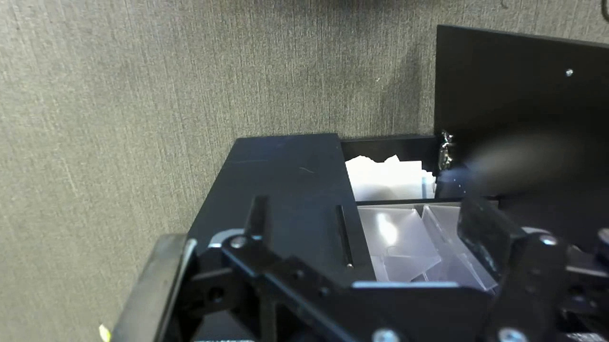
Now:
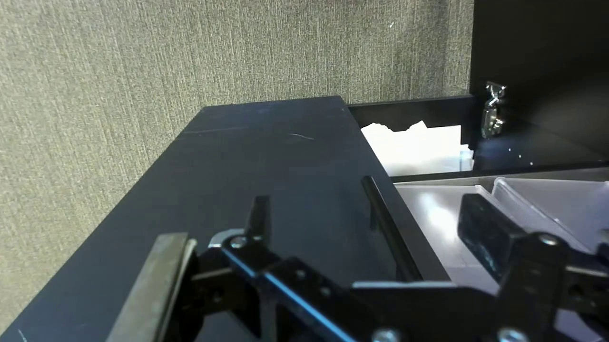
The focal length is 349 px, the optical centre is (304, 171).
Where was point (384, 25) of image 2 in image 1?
[372, 79]
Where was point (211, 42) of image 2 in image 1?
[243, 88]
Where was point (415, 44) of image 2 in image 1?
[396, 93]
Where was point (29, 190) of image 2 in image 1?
[100, 193]
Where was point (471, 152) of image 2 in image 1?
[433, 178]
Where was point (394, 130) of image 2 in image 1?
[375, 161]
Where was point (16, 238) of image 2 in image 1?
[86, 229]
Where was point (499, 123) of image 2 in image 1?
[449, 160]
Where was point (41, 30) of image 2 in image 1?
[120, 77]
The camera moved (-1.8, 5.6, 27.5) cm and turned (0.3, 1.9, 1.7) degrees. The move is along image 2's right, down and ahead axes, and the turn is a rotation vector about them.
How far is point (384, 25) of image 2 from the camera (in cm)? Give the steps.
In image 1: (372, 79)
Lens distortion: small
Corrected for the turn = (372, 79) rotated by (-0.3, -1.9, -1.7) degrees = (357, 80)
Shift in y = 80 - 25 = 55 px
Pixels from centre = 80 - 171 = -91 px
Depth = (focal length * move down - pixels from centre * move ahead) / shift = (349 * 5.6 - (-91) * 27.5) / 55 = (1954.4 - (-2502.5)) / 55 = 4456.9 / 55 = 81.0 cm
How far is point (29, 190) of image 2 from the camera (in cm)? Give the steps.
In image 1: (100, 193)
Lens distortion: small
Corrected for the turn = (100, 193) rotated by (-0.3, -1.9, -1.7) degrees = (85, 202)
Shift in x = 85 - 29 = 56 px
Pixels from centre = 85 - 304 = -219 px
Depth = (focal length * move right - pixels from centre * move ahead) / shift = (349 * (-1.8) - (-219) * 27.5) / 56 = (-628.2 - (-6022.5)) / 56 = 5394.3 / 56 = 96.3 cm
